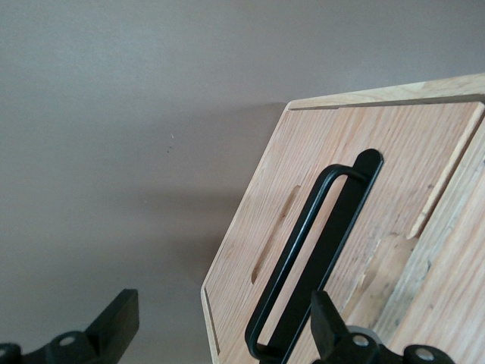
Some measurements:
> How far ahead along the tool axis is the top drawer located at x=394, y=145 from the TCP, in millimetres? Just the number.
62
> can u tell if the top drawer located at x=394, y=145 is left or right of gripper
right
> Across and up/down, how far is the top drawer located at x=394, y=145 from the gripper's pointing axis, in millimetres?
right 122, up 73
